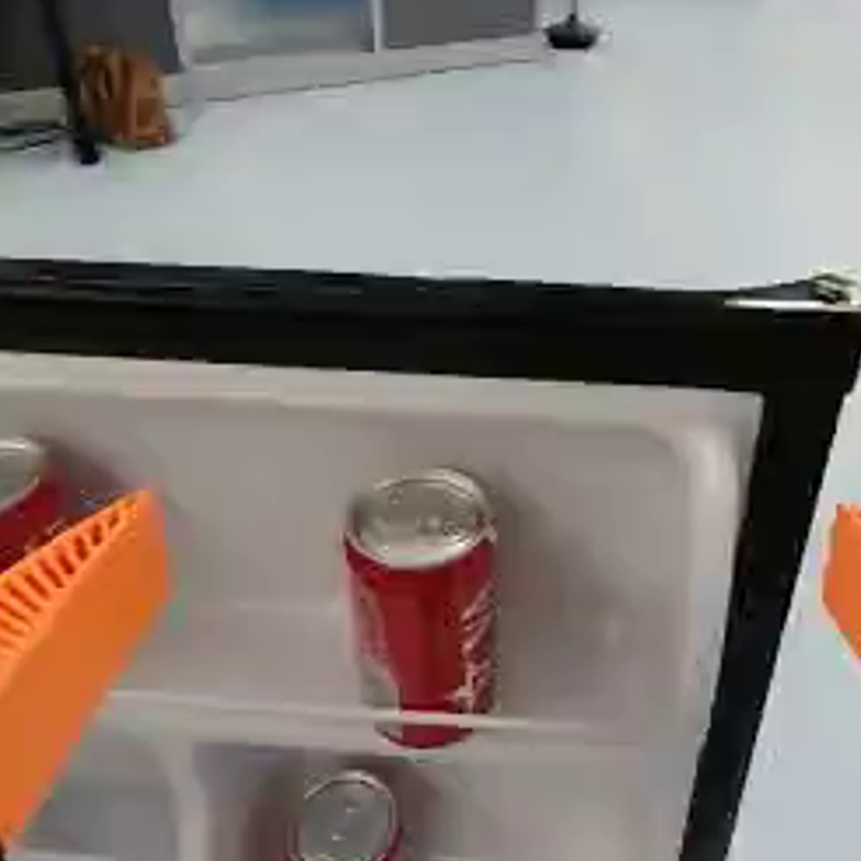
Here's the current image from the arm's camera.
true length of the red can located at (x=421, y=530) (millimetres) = 95
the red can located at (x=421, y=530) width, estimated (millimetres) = 53
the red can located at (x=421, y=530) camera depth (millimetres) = 318
